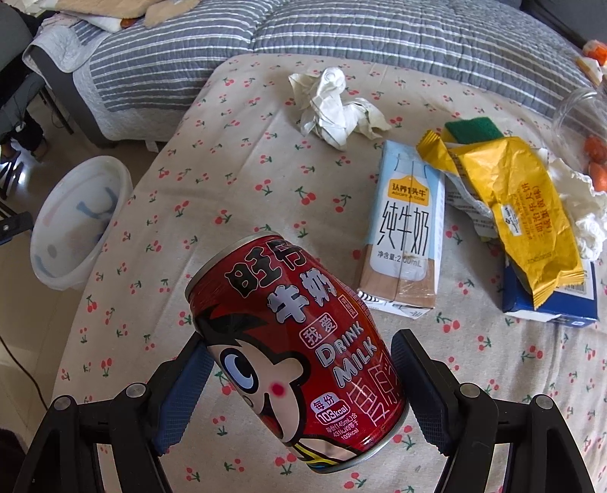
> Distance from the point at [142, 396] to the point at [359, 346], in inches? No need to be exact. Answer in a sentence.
The distance from the point at [359, 346] to the point at [142, 396] is 3 in.
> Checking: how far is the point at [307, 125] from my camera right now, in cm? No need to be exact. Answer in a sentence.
The point at [307, 125] sits 21 cm from the camera.
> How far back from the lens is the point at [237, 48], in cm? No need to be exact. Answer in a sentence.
The point at [237, 48] appears at a camera distance of 30 cm.
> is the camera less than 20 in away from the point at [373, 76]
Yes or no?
Yes
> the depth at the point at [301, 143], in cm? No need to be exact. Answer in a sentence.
The camera sees the point at [301, 143] at a depth of 22 cm.
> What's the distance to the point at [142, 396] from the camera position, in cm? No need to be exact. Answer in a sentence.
In this image, the depth of the point at [142, 396] is roughly 6 cm.
